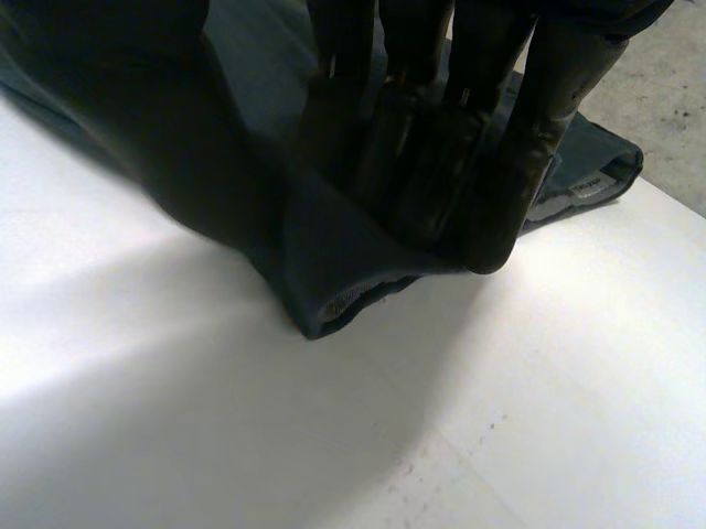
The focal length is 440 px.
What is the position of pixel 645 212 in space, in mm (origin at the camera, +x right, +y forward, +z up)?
(302, 439, 50)

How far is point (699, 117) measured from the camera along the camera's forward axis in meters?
0.475

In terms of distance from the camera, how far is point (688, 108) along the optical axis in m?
0.480

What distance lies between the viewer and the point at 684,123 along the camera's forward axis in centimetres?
48.5

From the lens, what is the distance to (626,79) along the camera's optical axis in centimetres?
51.0

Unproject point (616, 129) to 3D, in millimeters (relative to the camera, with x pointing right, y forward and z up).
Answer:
(327, 528, 161)

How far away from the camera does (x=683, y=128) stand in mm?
487

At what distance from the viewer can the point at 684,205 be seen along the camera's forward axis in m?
0.486

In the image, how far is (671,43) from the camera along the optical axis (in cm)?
47.6

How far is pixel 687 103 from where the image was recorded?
0.479 metres

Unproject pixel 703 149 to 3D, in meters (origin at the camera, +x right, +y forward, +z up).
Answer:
(0.395, 0.480, 0.125)

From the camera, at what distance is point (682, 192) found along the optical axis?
1.645 ft
